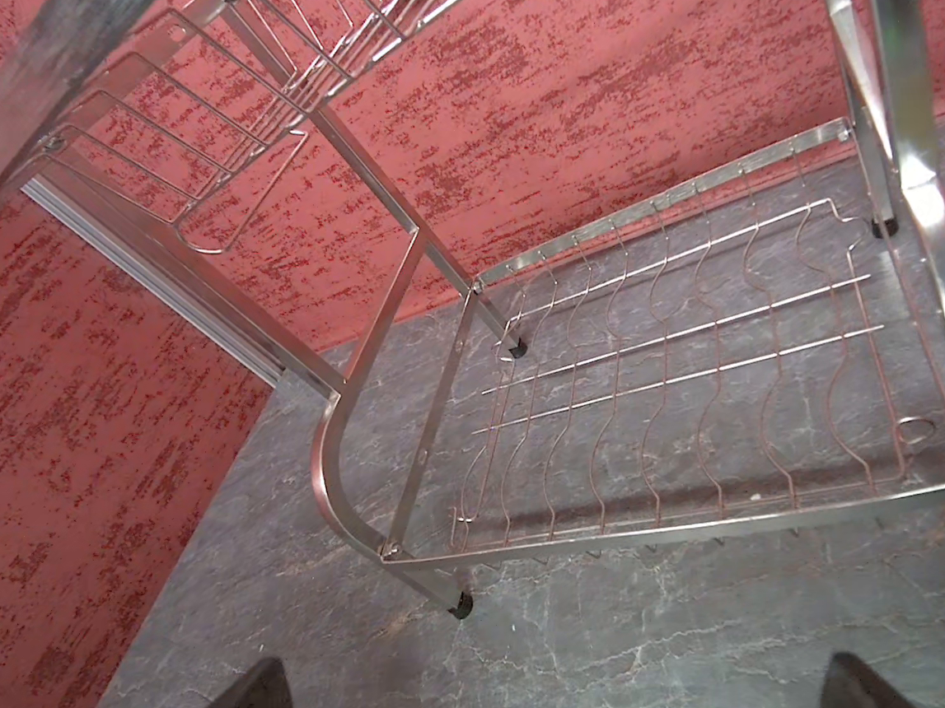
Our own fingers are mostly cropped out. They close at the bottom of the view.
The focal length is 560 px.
The dish rack at 702,372: nearer than 25 cm to the end effector's fingertips? (Y/N)
N
